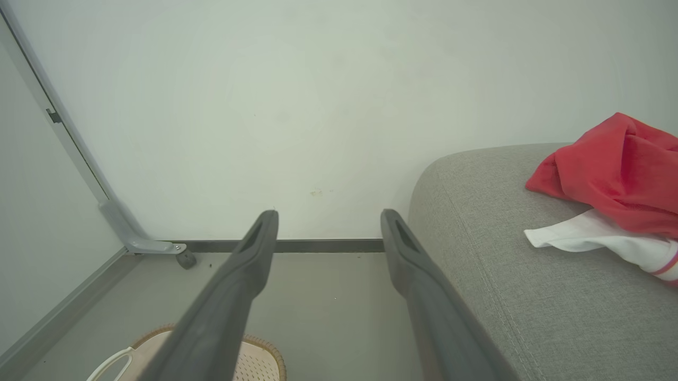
Weighing point (133,368) against point (195,165) for camera distance, the nearer is point (133,368).
In the comparison between point (547,194) and point (358,165), the closer to the camera is point (547,194).
Judging by eye, point (302,93) is 54.0 centimetres from the camera.
The Euclidean distance from point (547,194) to point (195,165) measures 73.6 centimetres.
The camera sees point (443,64) at a depth of 47.8 centimetres.
The estimated depth of point (356,154) from the camera is 59.9 centimetres.
The estimated distance from point (302,93) to point (356,154) is 17.4 centimetres.
